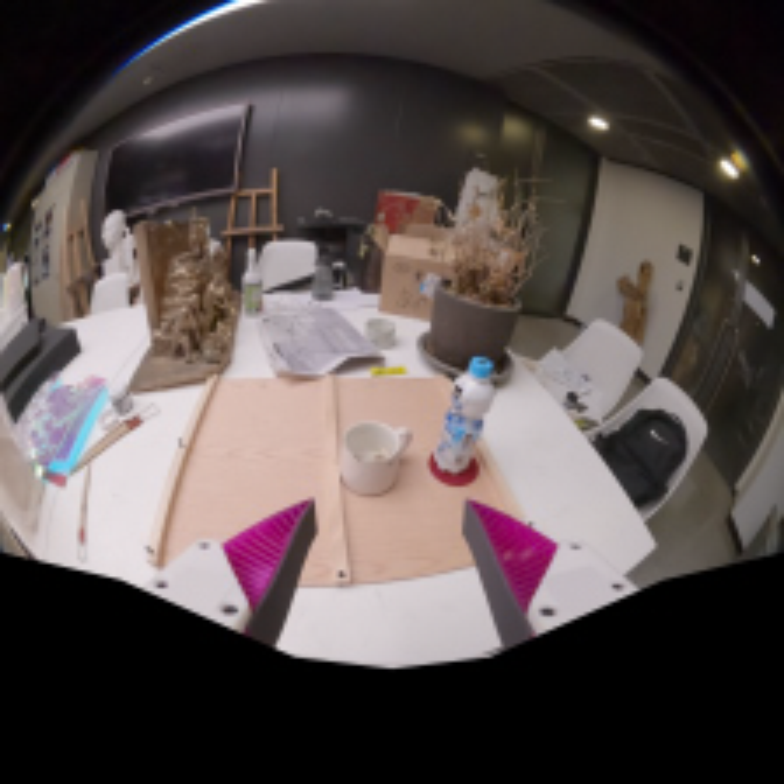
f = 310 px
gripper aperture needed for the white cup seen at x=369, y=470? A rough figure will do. around 8 cm
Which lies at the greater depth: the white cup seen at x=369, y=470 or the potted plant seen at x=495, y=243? the potted plant
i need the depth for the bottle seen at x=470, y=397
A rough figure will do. around 41 cm
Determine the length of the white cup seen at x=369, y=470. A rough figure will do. around 11 cm
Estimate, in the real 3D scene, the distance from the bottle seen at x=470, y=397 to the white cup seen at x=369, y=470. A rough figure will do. around 17 cm
